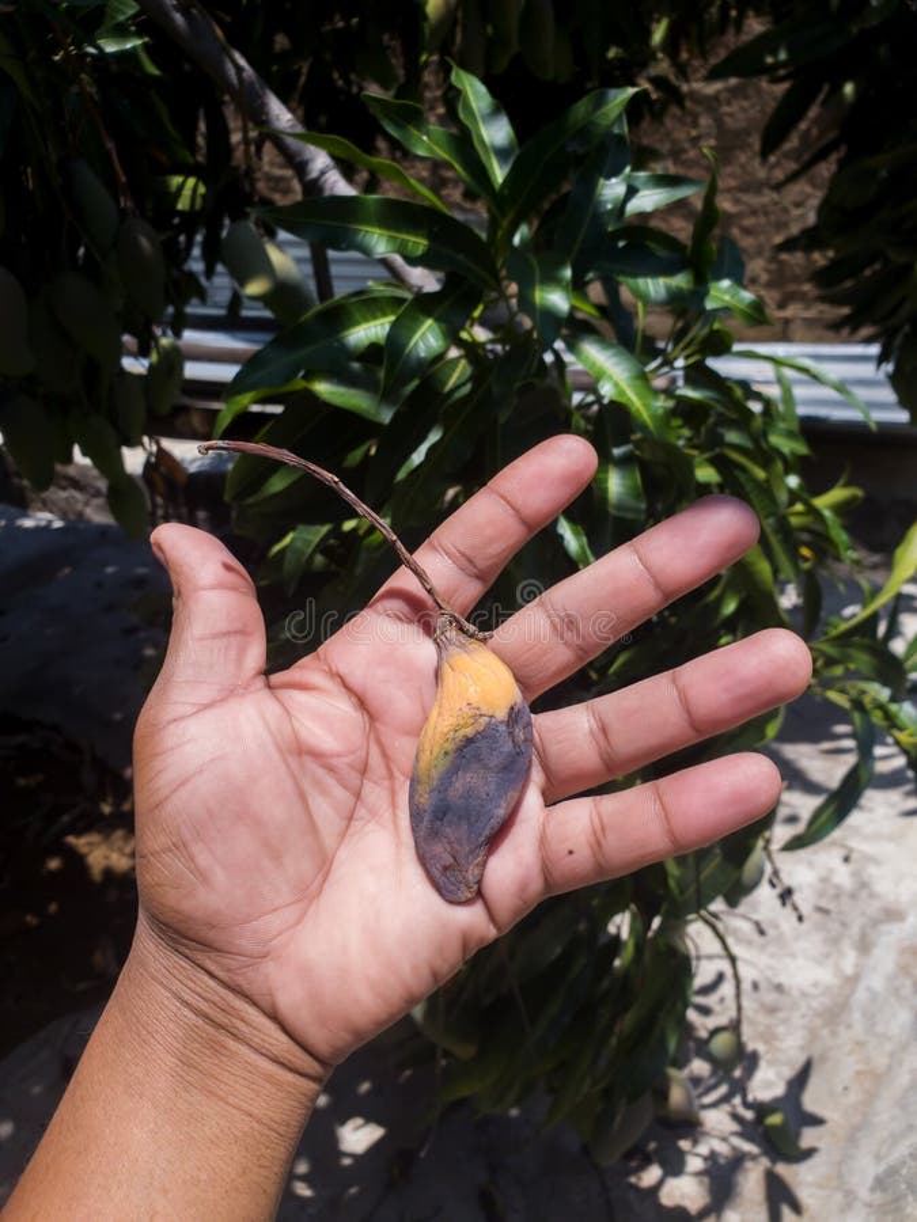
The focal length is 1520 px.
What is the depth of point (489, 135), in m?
0.844
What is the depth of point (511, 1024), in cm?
92.4
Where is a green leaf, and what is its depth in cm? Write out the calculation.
Pixel: (390, 234)
Opposite edges: (260, 209), (491, 255)
Size in the image = sqrt((491 - 260)^2 + (255 - 209)^2) = 236 px
Actual size: about 12.5 cm
Depth = focal length * actual size / size in the image = 1520 * 12.5 / 236 = 80.5 cm
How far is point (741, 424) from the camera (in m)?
0.900
